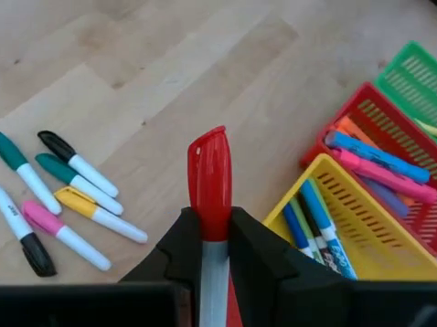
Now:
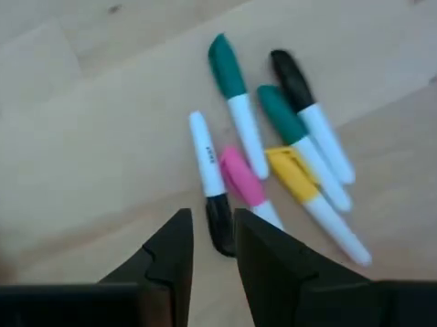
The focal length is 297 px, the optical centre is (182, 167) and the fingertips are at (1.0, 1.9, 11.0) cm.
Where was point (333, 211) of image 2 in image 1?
[111, 215]
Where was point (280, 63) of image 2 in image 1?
[44, 138]
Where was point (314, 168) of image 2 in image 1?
[89, 193]
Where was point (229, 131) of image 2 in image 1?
[25, 191]
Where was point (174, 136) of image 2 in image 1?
out of view
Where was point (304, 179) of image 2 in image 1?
[86, 202]
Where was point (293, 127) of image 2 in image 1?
[67, 173]
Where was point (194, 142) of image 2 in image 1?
out of view
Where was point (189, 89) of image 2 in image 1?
out of view
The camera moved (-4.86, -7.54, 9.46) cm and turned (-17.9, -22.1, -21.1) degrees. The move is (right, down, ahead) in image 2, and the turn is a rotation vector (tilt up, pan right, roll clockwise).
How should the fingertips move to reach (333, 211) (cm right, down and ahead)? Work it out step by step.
Same point in image 1: (111, 215)
Lens distortion: small
With the camera's turn undone = (111, 215) rotated by (17.9, 22.1, 21.1) degrees = (230, 115)
Parallax in x = 230 - 333 = -103 px
Pixels from centre = 230 - 182 = 48 px
Depth = (focal length × move right - pixels from centre × move ahead) / parallax = (297 × (-4.86) - 48 × 9.46) / (-103) = (-1443.42 - 454.08) / (-103) = -1897.5 / (-103) = 18.4 cm
Right of the camera = (x - centre x) × depth / focal length = (333 - 182) × 18.4 / 297 = 9.4 cm
Down from the camera = (y - centre y) × depth / focal length = (211 - 167) × 18.4 / 297 = 2.7 cm
From the fingertips = (right, down, depth) - fingertips = (9.4, 2.7, 18.4) - (1.0, 1.9, 11.0) = (8.4, 0.8, 7.4) cm
Between the fingers? no
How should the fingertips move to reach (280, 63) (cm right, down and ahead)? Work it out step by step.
Same point in image 1: (44, 138)
Lens distortion: small
With the camera's turn undone = (44, 138) rotated by (17.9, 22.1, 21.1) degrees = (195, 17)
Parallax in x = 195 - 280 = -85 px
Pixels from centre = 195 - 182 = 13 px
Depth = (focal length × move right - pixels from centre × move ahead) / parallax = (297 × (-4.86) - 13 × 9.46) / (-85) = (-1443.42 - 122.98) / (-85) = -1566.4 / (-85) = 18.4 cm
Right of the camera = (x - centre x) × depth / focal length = (280 - 182) × 18.4 / 297 = 6.1 cm
Down from the camera = (y - centre y) × depth / focal length = (63 - 167) × 18.4 / 297 = -6.4 cm
From the fingertips = (right, down, depth) - fingertips = (6.1, -6.4, 18.4) - (1.0, 1.9, 11.0) = (5.1, -8.3, 7.4) cm
Between the fingers? no
